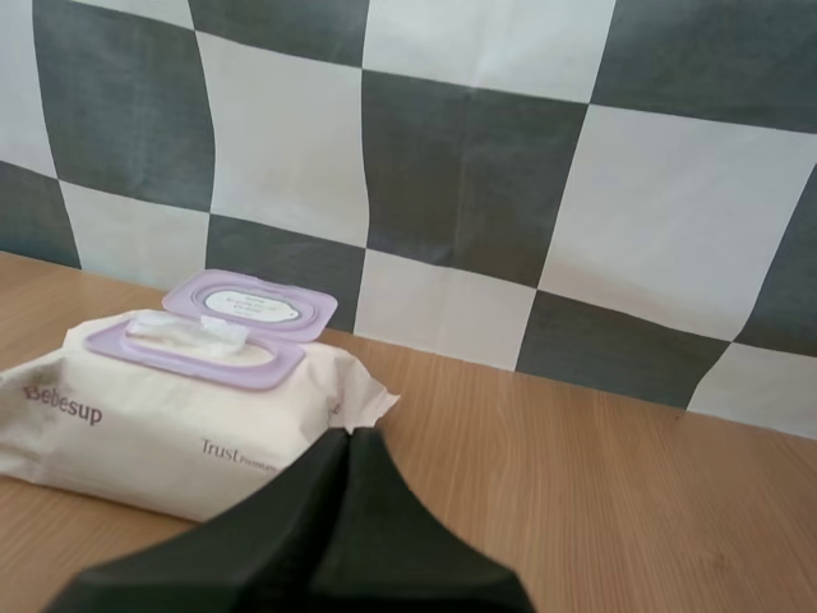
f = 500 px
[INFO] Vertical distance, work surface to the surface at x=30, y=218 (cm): 4.2
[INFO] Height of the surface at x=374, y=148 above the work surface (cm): 17.6
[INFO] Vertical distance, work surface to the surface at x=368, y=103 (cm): 20.8
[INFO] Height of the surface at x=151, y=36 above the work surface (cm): 22.9
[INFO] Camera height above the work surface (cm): 23.7
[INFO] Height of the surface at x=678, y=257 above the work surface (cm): 14.0
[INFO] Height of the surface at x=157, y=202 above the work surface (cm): 8.8
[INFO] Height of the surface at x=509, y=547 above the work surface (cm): 0.0
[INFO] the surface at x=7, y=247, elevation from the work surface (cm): 0.0
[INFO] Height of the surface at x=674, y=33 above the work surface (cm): 28.1
